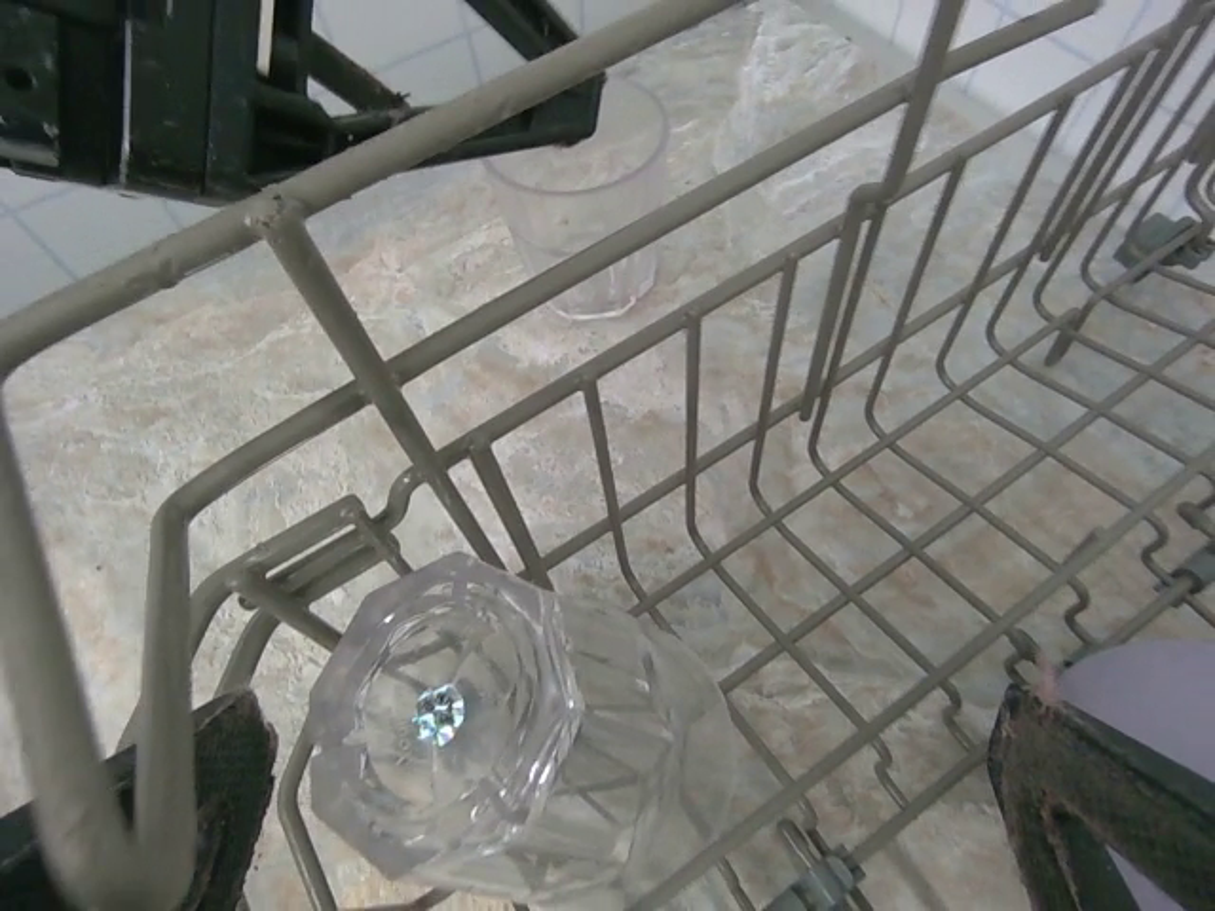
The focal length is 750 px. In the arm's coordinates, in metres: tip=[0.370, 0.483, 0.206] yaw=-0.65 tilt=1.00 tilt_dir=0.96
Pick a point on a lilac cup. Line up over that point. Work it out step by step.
Lilac cup: at (1158, 693)
Spot straight below the gripper: (667, 841)
Error right in the picture ≈ 0.133 m
Error up in the picture ≈ 0.028 m
Picture right, in the arm's axes = (cos(yaw), sin(yaw)) = (cos(-0.65), sin(-0.65)) = (0.796, -0.605)
Picture up, in the arm's axes = (-sin(yaw), cos(yaw)) = (0.605, 0.796)
Move = error right * picture right + error up * picture up = 0.133 * (0.796, -0.605) + 0.028 * (0.605, 0.796) = (0.123, -0.058) m
Target = tip + move = (0.370, 0.483) + (0.123, -0.058) = (0.493, 0.425) m
Length of the move = sqrt(0.123^2 + (-0.058)^2) = 0.136 m
Lined up to begin with (within 0.02 m)? 0.136 >= 0.02, so no
